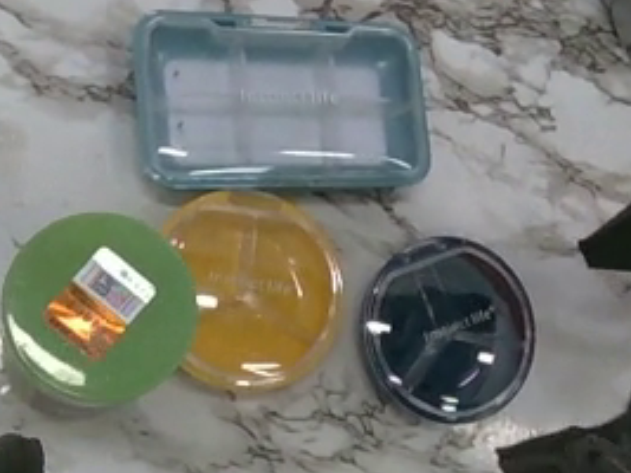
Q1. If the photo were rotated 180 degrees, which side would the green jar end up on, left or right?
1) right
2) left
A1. 1

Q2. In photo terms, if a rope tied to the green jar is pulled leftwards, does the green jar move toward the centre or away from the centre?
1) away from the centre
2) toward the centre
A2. 1

